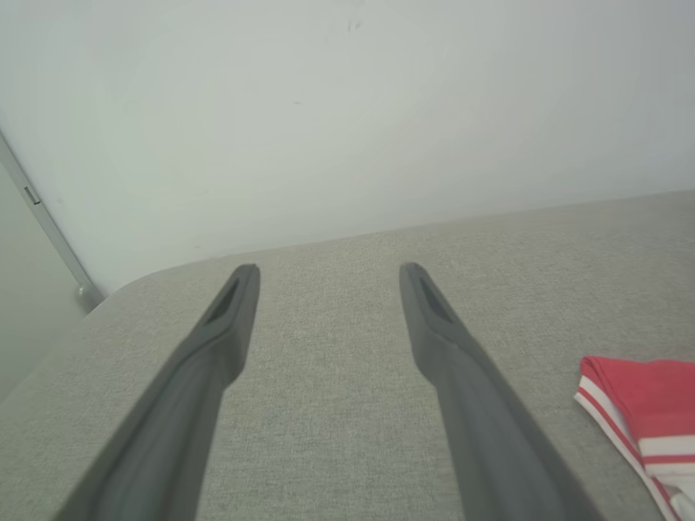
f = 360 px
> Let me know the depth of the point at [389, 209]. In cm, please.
66.3 centimeters
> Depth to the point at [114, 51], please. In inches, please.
21.5 inches
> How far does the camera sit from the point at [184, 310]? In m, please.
0.387 meters
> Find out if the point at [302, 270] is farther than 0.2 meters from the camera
Yes
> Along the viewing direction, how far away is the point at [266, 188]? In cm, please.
65.9 centimeters
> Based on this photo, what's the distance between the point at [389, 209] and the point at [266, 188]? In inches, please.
9.2 inches
